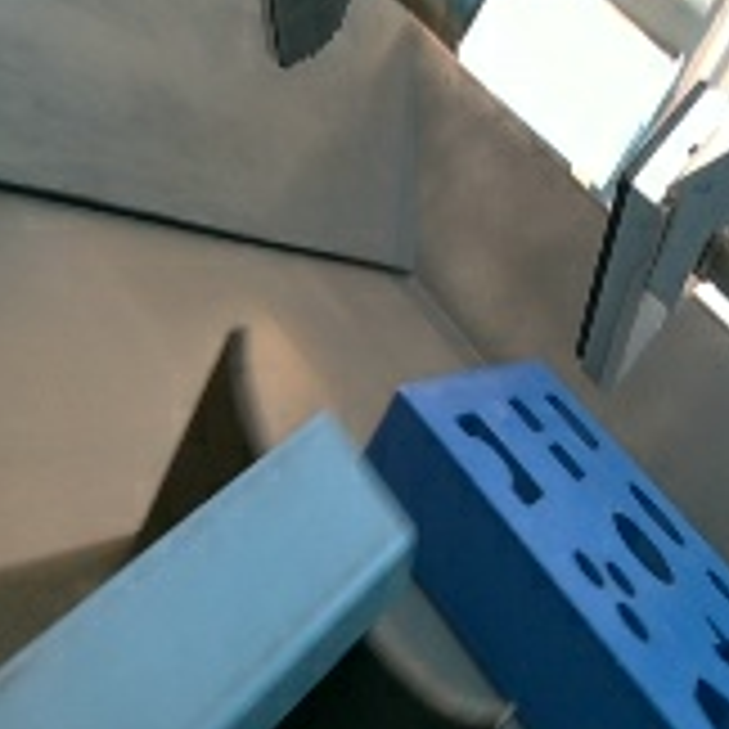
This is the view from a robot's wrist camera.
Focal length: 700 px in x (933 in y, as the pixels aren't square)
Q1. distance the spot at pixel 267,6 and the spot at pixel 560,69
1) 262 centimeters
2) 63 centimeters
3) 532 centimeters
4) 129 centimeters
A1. 1)

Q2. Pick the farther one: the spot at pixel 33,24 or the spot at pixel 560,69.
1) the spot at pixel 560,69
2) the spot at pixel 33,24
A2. 1)

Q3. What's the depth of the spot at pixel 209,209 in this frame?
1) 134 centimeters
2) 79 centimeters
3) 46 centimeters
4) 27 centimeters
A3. 3)

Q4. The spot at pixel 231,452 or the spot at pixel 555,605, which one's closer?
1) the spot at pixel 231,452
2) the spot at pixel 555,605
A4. 1)

